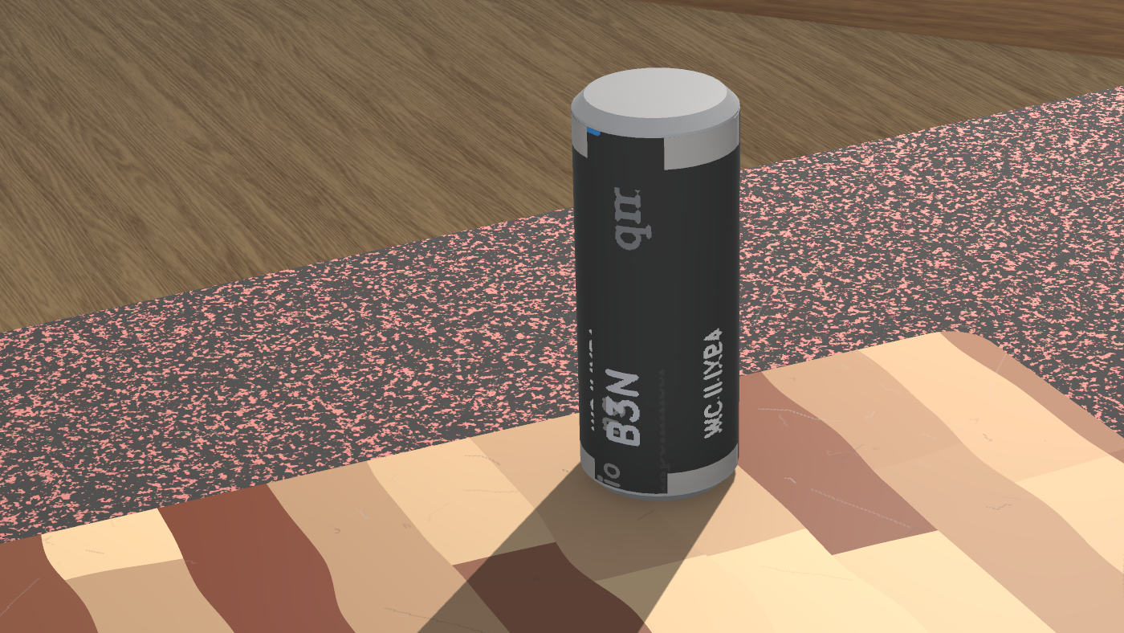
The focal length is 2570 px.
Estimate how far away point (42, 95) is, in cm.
393.2
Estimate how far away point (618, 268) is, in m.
0.804
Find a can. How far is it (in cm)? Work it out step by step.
Location: (657, 280)
Endpoints: (655, 67), (655, 500)
Apparent size = 500 - 67 = 433 px
Physical size ≈ 14.0 cm
Distance from the camera = focal length · physical size / apparent size = 2570 · 14.0 / 433 = 83.1 cm
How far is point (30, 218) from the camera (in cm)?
349.9
